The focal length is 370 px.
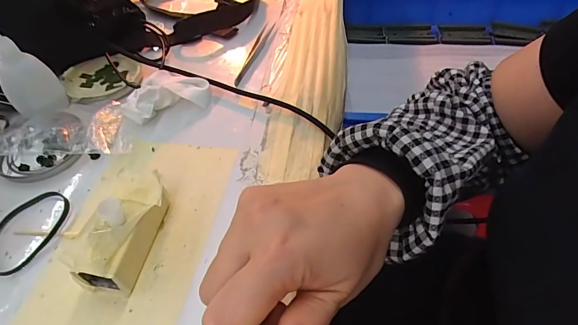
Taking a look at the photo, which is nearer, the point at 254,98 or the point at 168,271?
the point at 168,271

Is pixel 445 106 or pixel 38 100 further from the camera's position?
pixel 38 100

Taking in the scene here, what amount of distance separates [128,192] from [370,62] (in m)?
0.535

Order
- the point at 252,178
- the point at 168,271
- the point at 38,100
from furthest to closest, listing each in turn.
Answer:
the point at 38,100 → the point at 252,178 → the point at 168,271

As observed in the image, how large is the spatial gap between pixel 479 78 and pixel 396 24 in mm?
479

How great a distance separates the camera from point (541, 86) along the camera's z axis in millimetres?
269

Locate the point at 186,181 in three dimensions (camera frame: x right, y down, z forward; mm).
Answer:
(-88, 16, 312)

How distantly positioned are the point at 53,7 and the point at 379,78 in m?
0.510

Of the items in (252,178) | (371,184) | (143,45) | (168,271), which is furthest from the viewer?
(143,45)

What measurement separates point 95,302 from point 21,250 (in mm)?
78

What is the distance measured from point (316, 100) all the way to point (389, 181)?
0.170 m

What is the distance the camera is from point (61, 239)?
0.281 m

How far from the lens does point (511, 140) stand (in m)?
0.303

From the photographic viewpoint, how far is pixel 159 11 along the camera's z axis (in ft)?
1.608

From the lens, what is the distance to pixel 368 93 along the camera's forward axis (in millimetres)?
668

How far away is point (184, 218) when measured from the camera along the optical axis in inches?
11.55

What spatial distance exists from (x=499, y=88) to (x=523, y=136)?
4.4 cm

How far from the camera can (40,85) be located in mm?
351

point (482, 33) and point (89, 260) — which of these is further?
point (482, 33)

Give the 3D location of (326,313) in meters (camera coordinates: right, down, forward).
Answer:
(0.017, 0.069, 0.167)

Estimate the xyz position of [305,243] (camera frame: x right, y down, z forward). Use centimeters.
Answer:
(0.8, 3.7, 16.6)

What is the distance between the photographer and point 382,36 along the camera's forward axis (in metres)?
0.732

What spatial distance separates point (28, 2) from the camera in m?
0.385
